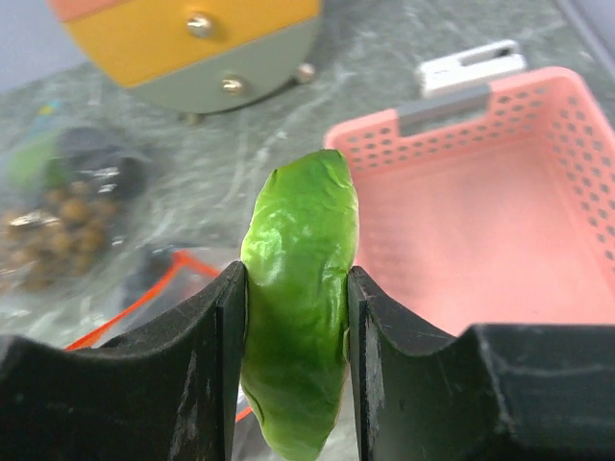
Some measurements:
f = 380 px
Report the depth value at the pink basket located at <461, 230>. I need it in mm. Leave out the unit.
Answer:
353
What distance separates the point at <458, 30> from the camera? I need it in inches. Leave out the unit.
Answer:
17.5
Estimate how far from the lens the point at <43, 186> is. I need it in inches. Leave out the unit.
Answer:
16.1
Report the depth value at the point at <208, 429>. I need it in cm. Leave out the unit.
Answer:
9.2
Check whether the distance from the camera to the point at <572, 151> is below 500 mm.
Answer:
yes
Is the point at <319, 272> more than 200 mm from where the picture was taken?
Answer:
no
